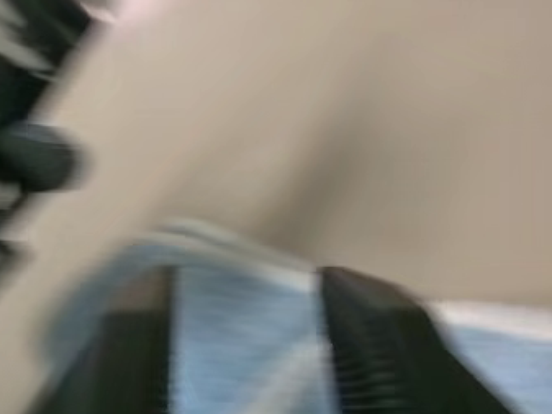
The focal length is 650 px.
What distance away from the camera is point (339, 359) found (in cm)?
8.8

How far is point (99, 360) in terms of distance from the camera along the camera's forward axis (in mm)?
69

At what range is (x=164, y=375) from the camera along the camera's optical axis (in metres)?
0.070

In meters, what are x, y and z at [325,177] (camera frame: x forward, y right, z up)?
(0.270, 0.019, 0.012)

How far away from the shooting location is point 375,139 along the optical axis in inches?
10.30

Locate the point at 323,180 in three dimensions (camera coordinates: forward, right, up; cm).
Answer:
(27.0, 1.8, 1.1)

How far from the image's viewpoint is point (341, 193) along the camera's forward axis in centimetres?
25.7

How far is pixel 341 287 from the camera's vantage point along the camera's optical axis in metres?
0.093

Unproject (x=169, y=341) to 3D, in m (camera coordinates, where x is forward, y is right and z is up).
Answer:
(0.076, -0.013, -0.016)

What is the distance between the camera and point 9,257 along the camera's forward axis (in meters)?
0.246

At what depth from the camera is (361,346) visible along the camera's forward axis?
8.0 centimetres

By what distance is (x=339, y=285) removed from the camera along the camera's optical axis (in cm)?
9.4
